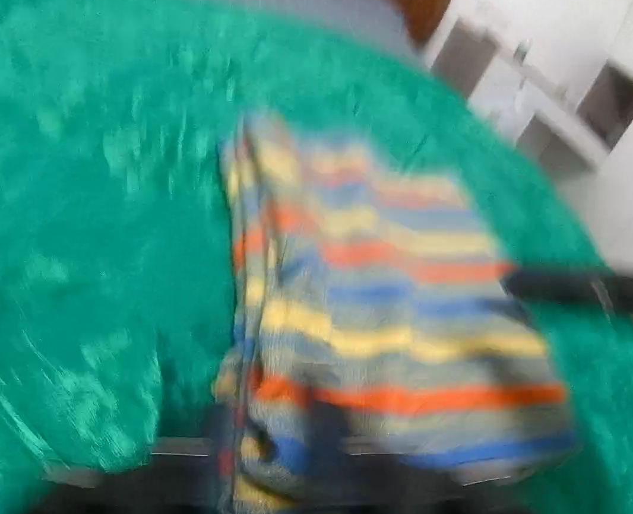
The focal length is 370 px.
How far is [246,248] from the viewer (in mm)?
161

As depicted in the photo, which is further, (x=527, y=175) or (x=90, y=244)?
(x=527, y=175)

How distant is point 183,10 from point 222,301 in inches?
23.25

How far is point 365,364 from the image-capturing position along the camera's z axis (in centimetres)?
14.2

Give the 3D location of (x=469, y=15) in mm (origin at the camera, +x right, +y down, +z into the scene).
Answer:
(909, -1368, 1628)

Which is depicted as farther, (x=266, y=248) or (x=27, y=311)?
(x=266, y=248)

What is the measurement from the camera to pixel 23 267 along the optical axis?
0.109 meters

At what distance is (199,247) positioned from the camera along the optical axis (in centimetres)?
15.6

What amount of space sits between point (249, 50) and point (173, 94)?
0.684 feet

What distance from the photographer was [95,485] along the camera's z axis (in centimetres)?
5.3

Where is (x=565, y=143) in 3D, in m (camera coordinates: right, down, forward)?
(1.951, -0.896, 2.281)

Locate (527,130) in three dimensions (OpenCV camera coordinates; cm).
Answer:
(110.4, -66.4, 160.6)

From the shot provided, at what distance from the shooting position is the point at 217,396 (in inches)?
4.48

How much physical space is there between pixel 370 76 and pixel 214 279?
0.523 m

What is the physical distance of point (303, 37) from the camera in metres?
0.611

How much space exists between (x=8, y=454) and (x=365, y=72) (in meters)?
0.637

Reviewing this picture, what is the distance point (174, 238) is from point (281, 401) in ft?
0.279

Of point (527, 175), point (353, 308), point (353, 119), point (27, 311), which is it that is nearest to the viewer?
point (27, 311)

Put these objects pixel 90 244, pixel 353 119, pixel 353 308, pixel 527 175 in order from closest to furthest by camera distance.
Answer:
1. pixel 90 244
2. pixel 353 308
3. pixel 353 119
4. pixel 527 175

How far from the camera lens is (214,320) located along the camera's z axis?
5.30 inches

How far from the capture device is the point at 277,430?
0.103 metres

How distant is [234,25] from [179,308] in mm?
542
